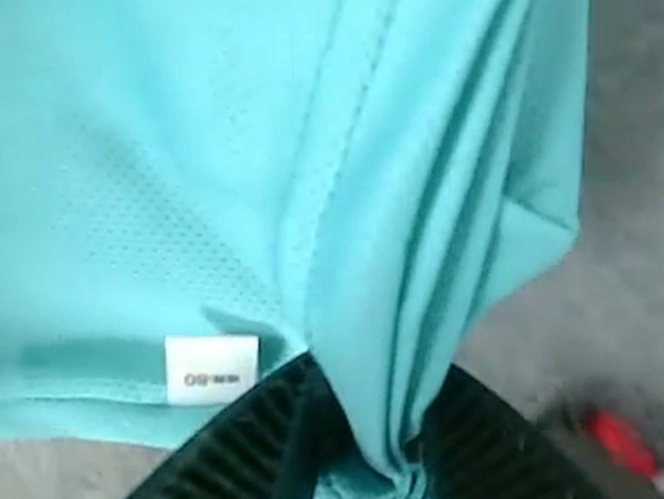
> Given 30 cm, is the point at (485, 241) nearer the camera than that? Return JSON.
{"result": true}
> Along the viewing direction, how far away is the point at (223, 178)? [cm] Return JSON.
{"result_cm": 16.0}
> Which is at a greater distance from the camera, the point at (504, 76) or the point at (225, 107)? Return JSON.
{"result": "point at (225, 107)"}
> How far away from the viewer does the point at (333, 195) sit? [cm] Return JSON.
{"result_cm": 13.8}
